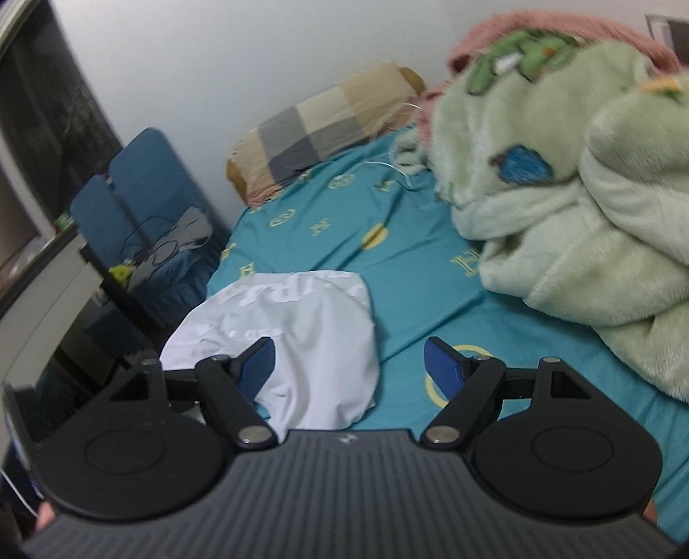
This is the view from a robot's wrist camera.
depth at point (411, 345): 33.5 cm
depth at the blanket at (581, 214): 23.1 cm
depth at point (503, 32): 34.8 cm
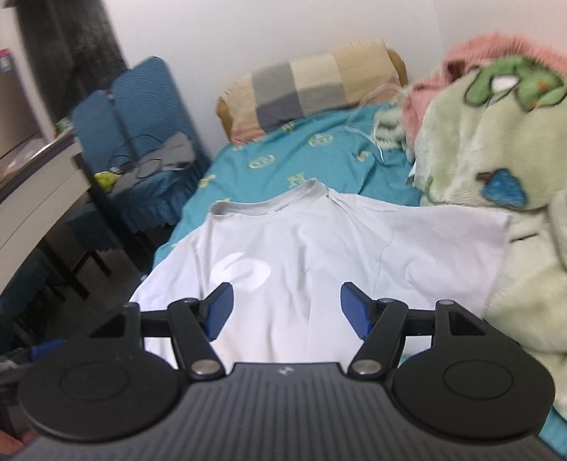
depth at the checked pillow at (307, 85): 89.6 cm
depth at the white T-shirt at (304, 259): 40.7 cm
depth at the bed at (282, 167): 70.2 cm
